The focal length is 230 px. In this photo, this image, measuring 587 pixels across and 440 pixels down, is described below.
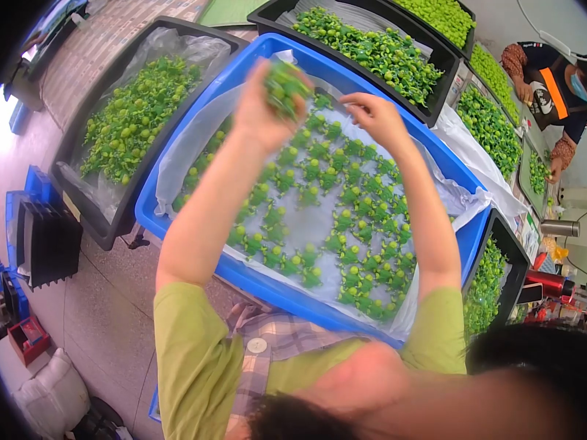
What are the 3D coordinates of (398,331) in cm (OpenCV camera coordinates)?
(20.9, 22.5, 38.0)

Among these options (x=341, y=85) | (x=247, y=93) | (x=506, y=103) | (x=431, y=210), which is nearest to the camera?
(x=247, y=93)

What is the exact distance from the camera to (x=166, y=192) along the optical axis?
1.081 feet

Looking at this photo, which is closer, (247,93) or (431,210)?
(247,93)

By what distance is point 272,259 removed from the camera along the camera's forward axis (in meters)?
0.39

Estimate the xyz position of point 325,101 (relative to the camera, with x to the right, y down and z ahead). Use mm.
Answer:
(58, -233, 395)

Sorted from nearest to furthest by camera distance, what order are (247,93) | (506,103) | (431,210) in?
(247,93) < (431,210) < (506,103)

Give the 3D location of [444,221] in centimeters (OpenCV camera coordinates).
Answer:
(22.1, 0.0, 28.0)

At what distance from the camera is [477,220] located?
38.0cm

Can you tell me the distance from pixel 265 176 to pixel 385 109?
0.743 feet

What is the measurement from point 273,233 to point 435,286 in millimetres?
279

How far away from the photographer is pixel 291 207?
16.02 inches

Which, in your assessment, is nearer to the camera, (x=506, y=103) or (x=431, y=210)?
(x=431, y=210)

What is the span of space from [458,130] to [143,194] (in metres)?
0.62

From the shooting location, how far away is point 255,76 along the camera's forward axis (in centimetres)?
22.2

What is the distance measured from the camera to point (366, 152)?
0.40m

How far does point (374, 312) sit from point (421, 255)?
170mm

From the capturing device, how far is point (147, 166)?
0.967 feet

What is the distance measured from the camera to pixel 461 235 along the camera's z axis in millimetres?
395

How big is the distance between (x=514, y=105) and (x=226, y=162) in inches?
39.46

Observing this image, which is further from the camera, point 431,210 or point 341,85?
point 341,85

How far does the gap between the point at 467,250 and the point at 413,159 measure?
0.28 m

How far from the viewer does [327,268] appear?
1.346 ft
